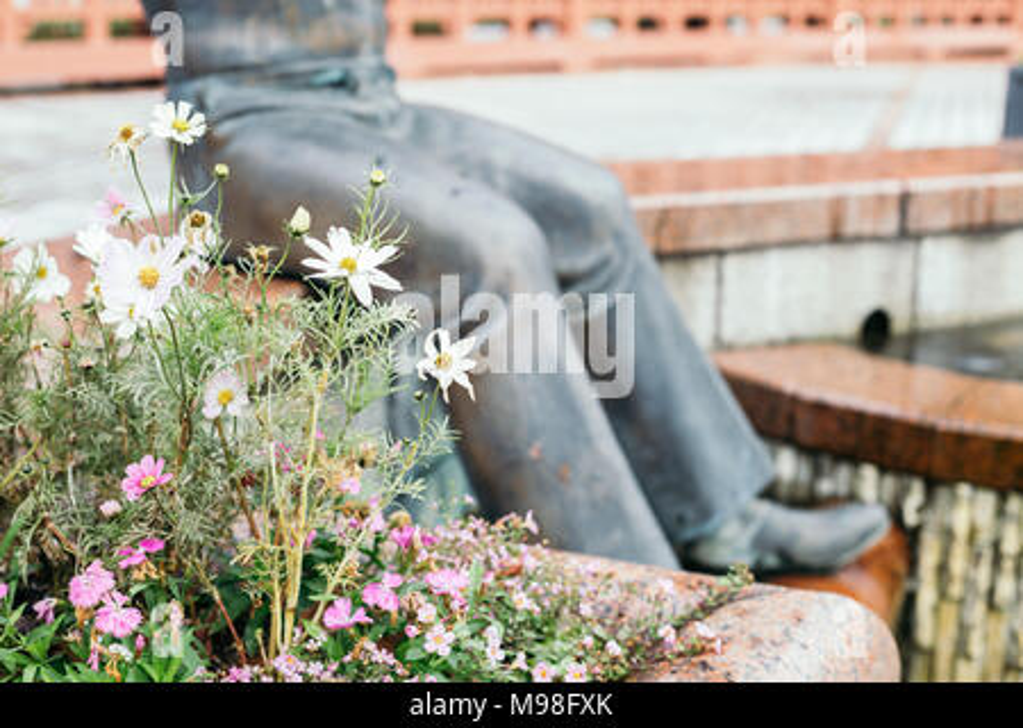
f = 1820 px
What's the depth of the statue's shoe in this frame, in centimeters? A rough figure will do. Use a full sentence.
=> The distance from the camera to the statue's shoe comes out to 194cm.
wondering how long the white cosmos flower seen at (139,280) is
Use centimeters. A rough figure will do. Use a full sentence.
=> The longest side of the white cosmos flower seen at (139,280) is approximately 7cm.
What is the depth value of the white cosmos flower seen at (139,280), in centimeters? A rough figure will do. Use a full sentence.
=> The image puts the white cosmos flower seen at (139,280) at a depth of 110cm.
